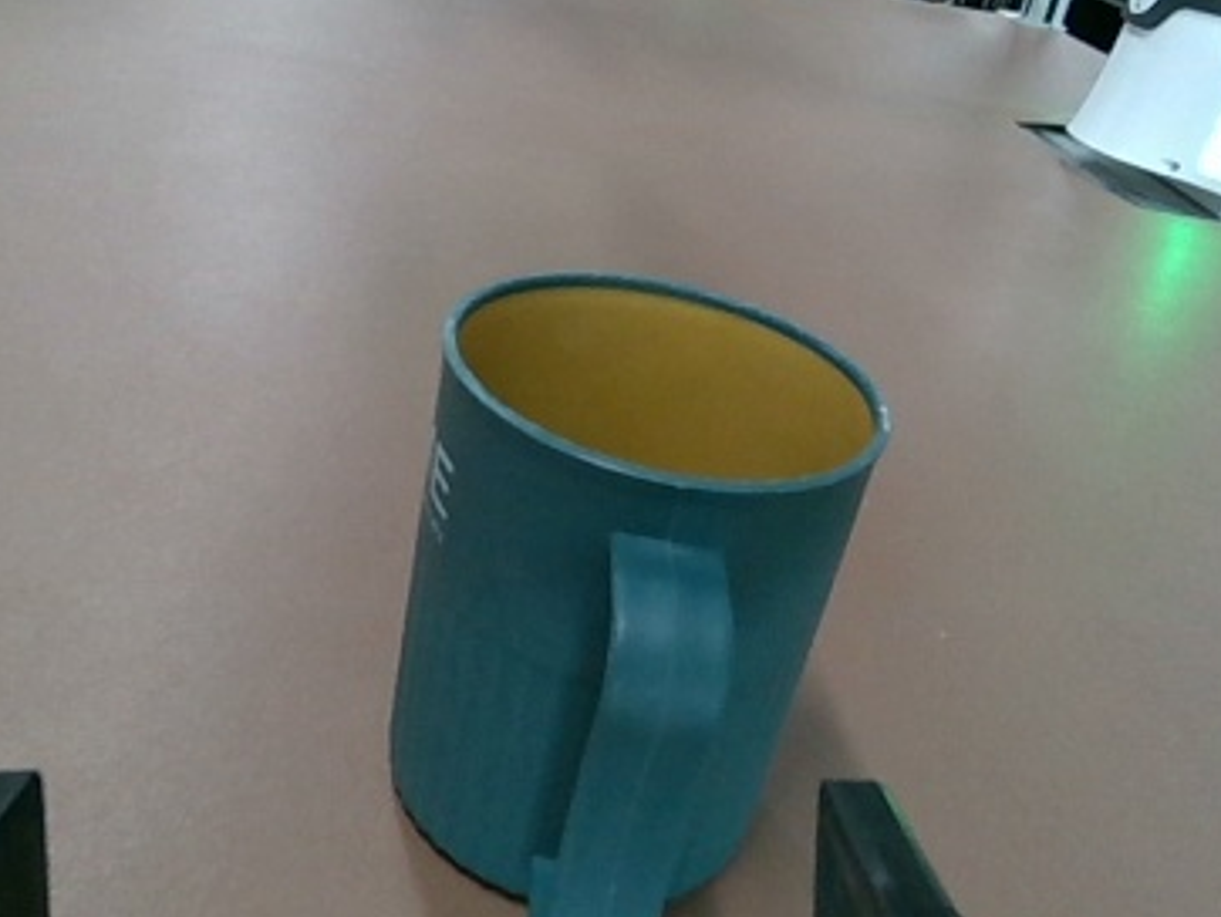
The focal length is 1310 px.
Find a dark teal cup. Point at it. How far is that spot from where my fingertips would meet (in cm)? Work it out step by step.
Where the fingertips would meet: at (437, 804), depth ≈ 16.4 cm
Dark teal cup: at (551, 642), depth ≈ 21.4 cm
Ahead = object depth − fingertip depth = 21.4 − 16.4 = 5.0 cm
Right of the fingertips ≈ 1.6 cm
Down from the fingertips ≈ -0.8 cm
Total distance = √(ahead² + right² + down²) = √(5.0² + 1.6² + (-0.8)²) = 5.3 cm
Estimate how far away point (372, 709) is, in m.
0.278
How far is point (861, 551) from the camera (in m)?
0.370
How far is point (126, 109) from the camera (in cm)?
62.3
